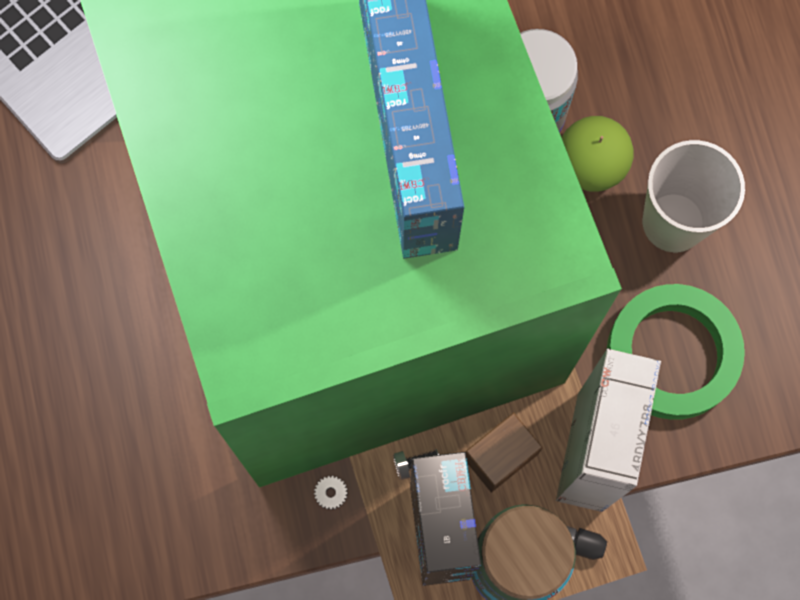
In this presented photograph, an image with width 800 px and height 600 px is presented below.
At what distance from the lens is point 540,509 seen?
1057 mm

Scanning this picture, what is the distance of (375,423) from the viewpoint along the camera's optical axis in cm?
109.0

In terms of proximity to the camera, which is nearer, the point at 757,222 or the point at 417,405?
the point at 417,405

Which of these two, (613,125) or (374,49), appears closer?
(374,49)

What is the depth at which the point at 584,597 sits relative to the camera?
1.93 metres

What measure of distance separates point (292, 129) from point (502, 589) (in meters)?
0.36

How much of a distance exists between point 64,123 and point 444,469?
0.48 m

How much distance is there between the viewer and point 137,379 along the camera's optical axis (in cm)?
122.1

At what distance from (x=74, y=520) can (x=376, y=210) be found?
433 millimetres

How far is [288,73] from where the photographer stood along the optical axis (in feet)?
3.13

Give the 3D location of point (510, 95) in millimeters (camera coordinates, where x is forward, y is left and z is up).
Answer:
(951, -72, 133)

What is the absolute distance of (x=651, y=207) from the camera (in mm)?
1173

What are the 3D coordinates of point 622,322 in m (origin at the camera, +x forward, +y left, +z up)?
(1.210, -0.185, -0.019)

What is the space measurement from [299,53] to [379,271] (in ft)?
0.52

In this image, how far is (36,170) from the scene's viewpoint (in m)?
1.27

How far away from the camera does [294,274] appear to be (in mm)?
920
